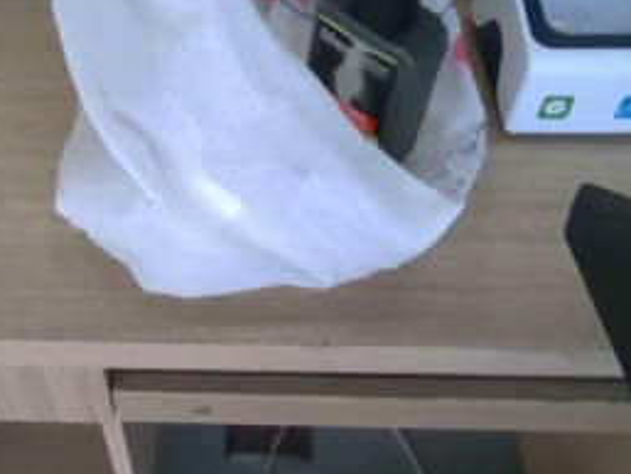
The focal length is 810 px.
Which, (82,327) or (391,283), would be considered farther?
(391,283)

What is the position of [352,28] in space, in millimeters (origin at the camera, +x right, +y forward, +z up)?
(15, 404, 100)

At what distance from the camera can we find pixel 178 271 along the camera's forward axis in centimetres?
38.2

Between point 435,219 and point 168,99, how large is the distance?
13.3cm

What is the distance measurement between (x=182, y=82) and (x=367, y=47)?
0.308ft

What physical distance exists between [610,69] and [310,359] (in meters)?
0.229

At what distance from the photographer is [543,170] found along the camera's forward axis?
1.625ft

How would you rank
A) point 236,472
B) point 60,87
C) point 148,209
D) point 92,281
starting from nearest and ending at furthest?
point 148,209 → point 92,281 → point 60,87 → point 236,472

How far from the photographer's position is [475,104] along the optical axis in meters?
0.462

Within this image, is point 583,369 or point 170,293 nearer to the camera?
point 170,293

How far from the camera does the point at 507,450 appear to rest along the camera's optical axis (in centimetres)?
113.8

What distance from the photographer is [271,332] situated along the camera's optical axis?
16.03 inches

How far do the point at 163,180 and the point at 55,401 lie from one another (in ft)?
0.615

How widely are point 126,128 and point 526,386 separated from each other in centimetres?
29.2

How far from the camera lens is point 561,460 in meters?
1.018

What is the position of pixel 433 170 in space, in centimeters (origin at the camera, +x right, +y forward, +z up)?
(5.9, 44.9, 3.4)

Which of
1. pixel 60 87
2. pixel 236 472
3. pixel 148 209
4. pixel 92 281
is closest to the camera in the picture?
pixel 148 209

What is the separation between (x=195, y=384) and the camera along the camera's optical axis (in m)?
0.486

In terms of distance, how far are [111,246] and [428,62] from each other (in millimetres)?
175

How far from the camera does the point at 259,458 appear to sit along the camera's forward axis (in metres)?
1.076

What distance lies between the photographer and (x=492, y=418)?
0.539 metres

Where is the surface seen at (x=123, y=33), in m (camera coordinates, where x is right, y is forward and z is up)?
(-0.093, 0.383, 0.097)

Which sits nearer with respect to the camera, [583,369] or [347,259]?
[347,259]
